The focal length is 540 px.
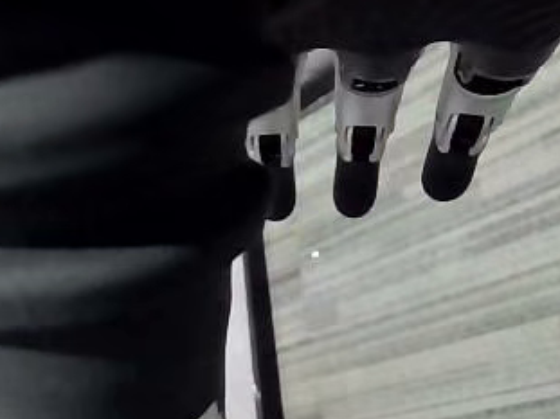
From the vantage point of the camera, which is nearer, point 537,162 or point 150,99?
point 150,99

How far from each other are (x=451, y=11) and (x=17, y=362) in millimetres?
67

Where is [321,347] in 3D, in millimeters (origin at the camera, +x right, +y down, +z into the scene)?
(58, 194, 744)

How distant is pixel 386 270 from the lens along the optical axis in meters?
0.720

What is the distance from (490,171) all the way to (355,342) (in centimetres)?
26.9

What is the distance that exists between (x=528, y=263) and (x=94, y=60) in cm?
62.9

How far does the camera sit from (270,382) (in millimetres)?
761

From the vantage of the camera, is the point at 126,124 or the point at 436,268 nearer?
the point at 126,124

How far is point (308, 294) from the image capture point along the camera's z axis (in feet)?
2.603

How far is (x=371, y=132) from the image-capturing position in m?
0.153

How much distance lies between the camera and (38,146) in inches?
1.61

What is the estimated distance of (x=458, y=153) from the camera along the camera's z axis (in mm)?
168

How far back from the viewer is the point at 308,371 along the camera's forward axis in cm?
74.4

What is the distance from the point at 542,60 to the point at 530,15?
4.3 cm

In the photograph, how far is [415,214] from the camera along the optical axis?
28.37 inches

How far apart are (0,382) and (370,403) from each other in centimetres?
67.1

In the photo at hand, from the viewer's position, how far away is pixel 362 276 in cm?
74.2

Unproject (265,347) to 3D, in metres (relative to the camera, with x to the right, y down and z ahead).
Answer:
(-0.022, 0.204, 0.783)

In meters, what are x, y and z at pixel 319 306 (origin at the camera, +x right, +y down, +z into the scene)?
(0.057, 0.140, 0.772)

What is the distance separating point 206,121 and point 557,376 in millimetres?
592
